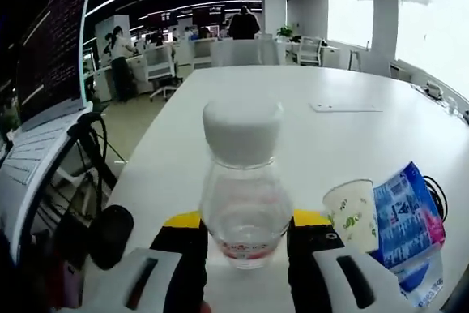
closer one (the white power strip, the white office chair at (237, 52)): the white power strip
